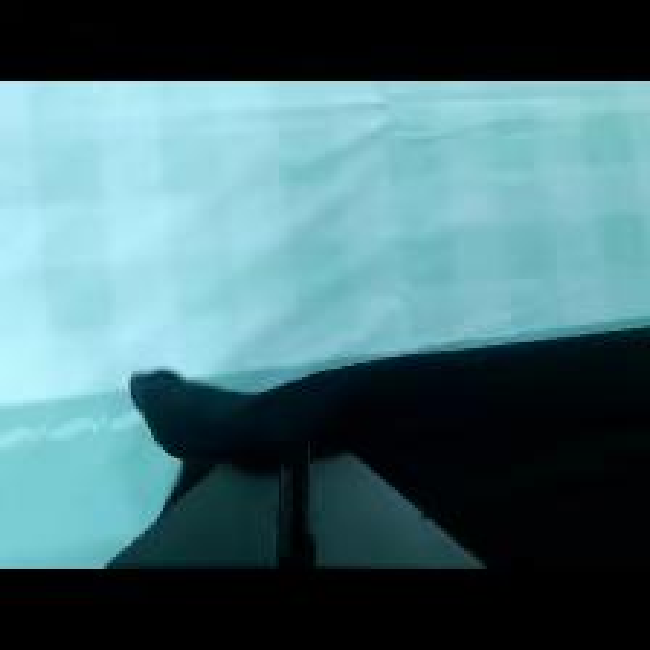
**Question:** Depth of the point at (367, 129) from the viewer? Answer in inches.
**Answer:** Roughly 18.4in.

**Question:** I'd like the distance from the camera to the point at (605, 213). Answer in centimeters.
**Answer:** That's 49.5cm.

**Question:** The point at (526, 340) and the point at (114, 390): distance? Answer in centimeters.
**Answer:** 27.5cm or so.

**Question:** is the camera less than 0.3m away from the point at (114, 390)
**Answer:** No.

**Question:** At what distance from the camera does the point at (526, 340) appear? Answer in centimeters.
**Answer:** The point at (526, 340) sits about 47.8cm away.

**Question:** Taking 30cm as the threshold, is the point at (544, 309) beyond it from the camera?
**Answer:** Yes.

